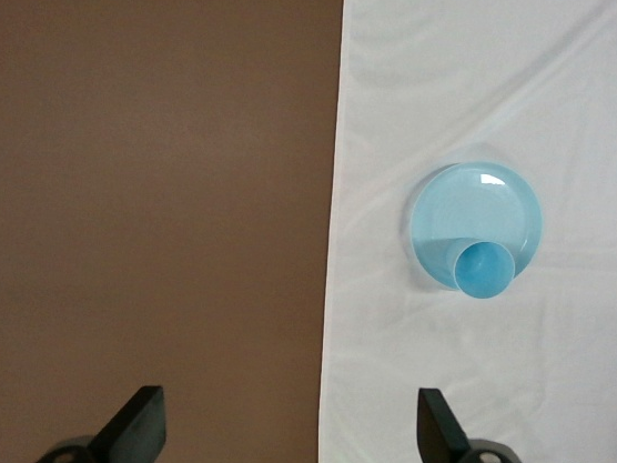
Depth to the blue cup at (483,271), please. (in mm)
580mm.

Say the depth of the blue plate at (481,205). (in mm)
610mm.

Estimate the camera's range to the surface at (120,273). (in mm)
653mm.

